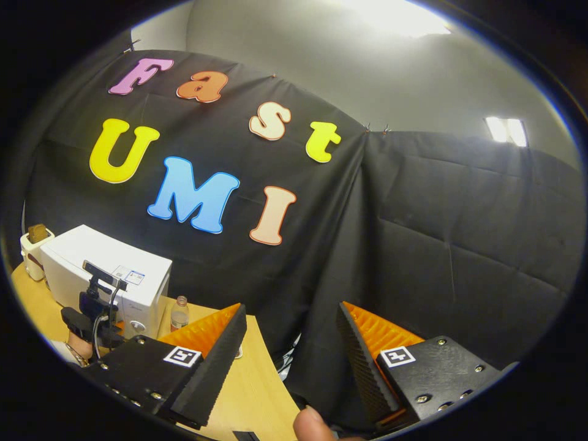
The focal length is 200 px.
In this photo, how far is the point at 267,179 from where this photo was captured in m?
0.846

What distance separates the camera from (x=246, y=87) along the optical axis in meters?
0.724

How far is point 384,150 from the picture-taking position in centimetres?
95.6

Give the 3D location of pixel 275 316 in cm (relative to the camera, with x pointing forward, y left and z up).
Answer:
(93.2, 9.9, -58.2)

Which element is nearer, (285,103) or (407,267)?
(407,267)

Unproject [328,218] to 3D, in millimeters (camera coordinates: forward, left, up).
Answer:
(987, -177, 13)

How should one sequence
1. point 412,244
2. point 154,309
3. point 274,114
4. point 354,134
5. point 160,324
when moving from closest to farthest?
1. point 154,309
2. point 160,324
3. point 412,244
4. point 274,114
5. point 354,134

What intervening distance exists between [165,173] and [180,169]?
0.231ft

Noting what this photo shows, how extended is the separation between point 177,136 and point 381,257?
3.320 ft

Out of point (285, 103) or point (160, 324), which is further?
point (285, 103)

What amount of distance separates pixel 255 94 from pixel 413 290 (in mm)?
1182

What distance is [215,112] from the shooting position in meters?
0.686

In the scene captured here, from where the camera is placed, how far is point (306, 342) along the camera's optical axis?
771mm

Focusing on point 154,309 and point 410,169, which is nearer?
point 154,309

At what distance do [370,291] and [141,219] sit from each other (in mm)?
1001

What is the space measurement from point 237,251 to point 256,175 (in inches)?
15.14

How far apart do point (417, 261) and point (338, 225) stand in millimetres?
447

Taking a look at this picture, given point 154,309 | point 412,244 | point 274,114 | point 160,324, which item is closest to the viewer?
point 154,309

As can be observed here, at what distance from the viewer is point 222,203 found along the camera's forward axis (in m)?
0.767

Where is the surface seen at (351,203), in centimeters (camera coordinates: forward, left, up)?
(95.3, -28.9, 10.0)

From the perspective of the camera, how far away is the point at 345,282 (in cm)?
79.1

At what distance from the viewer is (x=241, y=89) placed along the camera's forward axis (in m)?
0.713

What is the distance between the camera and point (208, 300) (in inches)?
30.69
